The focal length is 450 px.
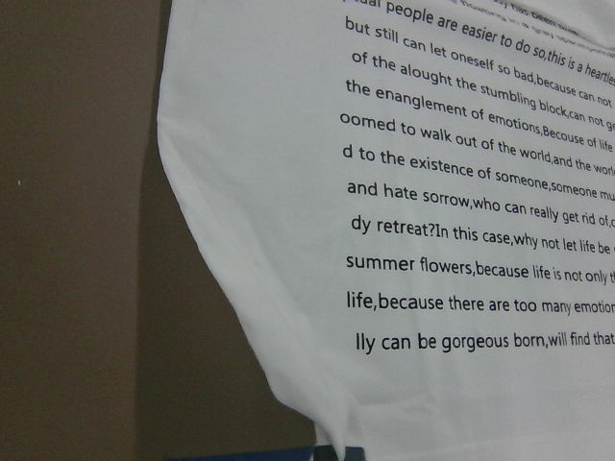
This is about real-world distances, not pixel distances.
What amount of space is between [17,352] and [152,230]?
0.245 ft

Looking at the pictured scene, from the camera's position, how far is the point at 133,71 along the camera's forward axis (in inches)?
9.07

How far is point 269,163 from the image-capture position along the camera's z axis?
24.7 cm

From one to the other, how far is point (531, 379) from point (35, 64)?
0.331 meters

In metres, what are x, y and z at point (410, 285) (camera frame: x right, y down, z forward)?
(0.061, 0.031, 0.264)

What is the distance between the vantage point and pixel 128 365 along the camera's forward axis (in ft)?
0.651

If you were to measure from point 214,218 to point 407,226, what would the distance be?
118 mm

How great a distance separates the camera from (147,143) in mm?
225

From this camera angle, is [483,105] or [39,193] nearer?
[39,193]

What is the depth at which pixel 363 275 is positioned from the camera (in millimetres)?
254

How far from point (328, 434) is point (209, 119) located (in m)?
0.170

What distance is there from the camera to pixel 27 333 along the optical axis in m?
0.187

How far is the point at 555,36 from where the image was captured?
1.237 ft

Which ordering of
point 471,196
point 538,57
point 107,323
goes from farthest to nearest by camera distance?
point 538,57 → point 471,196 → point 107,323

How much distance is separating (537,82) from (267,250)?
270 mm

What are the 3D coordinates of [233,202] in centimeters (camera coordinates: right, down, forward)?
(-3.9, -1.6, 23.4)

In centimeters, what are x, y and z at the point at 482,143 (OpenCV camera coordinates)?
(12.4, -6.3, 31.6)

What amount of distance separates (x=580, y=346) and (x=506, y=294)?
0.071 m

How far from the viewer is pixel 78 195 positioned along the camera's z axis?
207mm

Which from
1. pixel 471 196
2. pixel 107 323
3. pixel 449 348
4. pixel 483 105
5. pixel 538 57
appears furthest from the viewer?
pixel 538 57

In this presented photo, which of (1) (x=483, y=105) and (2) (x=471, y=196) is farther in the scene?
(1) (x=483, y=105)

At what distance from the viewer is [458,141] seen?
307mm

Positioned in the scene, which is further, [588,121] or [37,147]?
[588,121]
